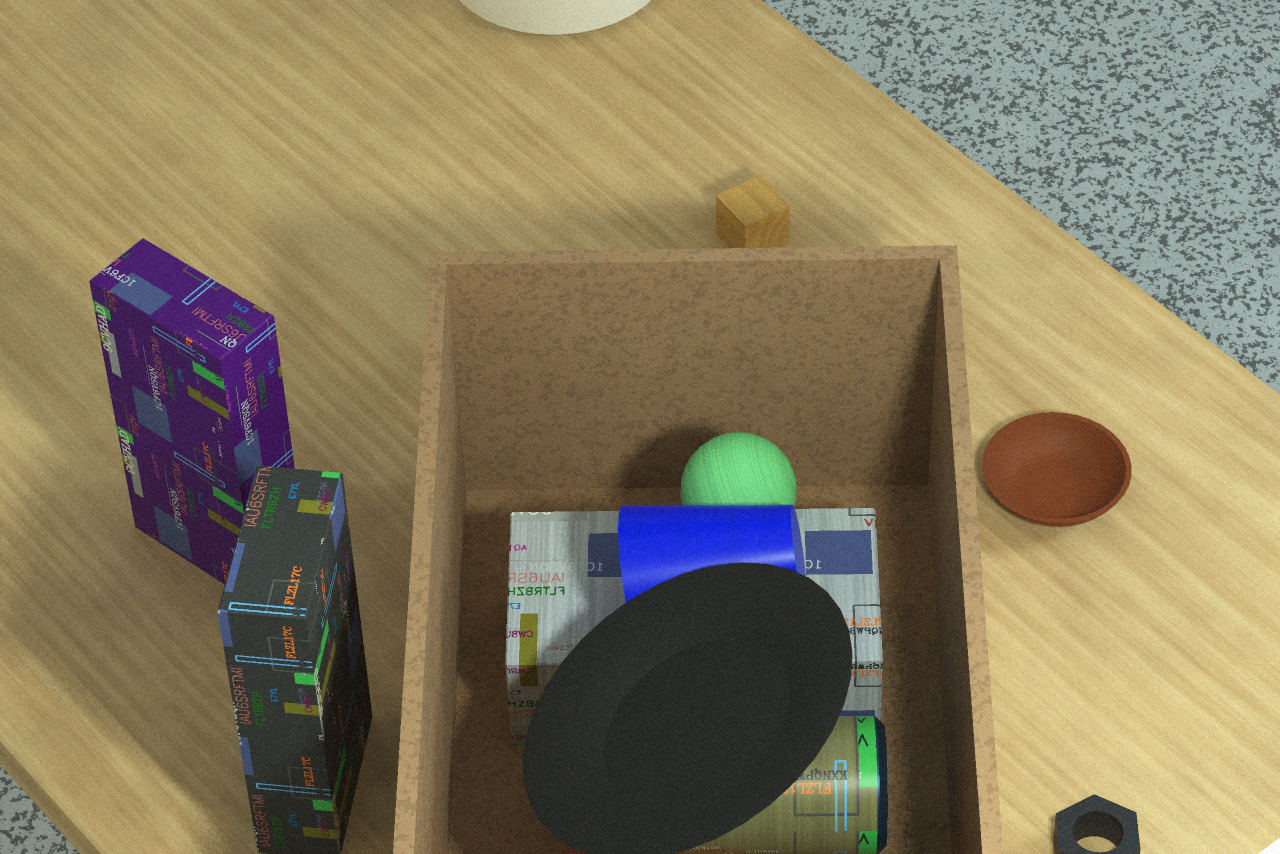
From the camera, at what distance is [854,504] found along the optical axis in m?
1.932

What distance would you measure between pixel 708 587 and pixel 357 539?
0.899 feet

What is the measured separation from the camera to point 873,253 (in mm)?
1821

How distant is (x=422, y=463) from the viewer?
1733 mm

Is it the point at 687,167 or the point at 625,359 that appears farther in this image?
the point at 687,167

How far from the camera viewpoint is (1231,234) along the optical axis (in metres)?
2.963

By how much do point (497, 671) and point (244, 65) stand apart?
490 millimetres

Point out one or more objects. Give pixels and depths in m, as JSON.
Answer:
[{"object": "cube", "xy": [753, 216], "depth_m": 2.042}, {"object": "ball", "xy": [738, 473], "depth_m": 1.784}]

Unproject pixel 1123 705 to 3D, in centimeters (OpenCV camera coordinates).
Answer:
(24.0, 13.9, 184.2)

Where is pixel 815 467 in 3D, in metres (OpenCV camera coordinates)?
(0.091, 0.021, 1.931)

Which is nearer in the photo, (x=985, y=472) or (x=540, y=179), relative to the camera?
(x=985, y=472)

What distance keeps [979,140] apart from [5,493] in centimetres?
127.9

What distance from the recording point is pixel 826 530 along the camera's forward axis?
6.002ft

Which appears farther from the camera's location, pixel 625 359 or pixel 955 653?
pixel 625 359

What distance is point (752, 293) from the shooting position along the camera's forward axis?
6.024 feet

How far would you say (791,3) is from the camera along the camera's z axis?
3.165 metres

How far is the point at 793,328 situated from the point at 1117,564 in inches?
8.38

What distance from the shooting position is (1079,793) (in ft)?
5.925
